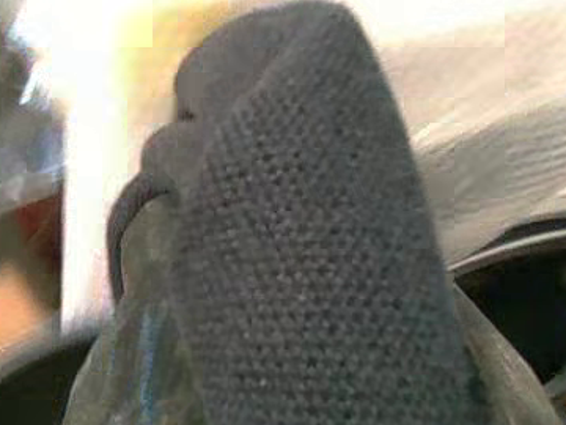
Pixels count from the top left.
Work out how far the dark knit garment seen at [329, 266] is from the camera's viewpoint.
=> As far as I can tell, the dark knit garment seen at [329, 266] is 57 mm from the camera.
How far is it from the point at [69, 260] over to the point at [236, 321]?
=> The segment joining the point at [69, 260] and the point at [236, 321] has a length of 410 mm.
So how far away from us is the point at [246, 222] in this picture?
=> The depth of the point at [246, 222] is 58 mm.
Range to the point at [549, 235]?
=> The point at [549, 235] appears at a camera distance of 545 mm.
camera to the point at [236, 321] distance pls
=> From where the picture was taken, the point at [236, 321] is about 58 mm away.
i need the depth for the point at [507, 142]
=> The distance between the lens and the point at [507, 142] is 362 mm.
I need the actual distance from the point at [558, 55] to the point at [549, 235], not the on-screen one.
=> The vector from the point at [558, 55] to the point at [549, 235] has a length of 230 mm.
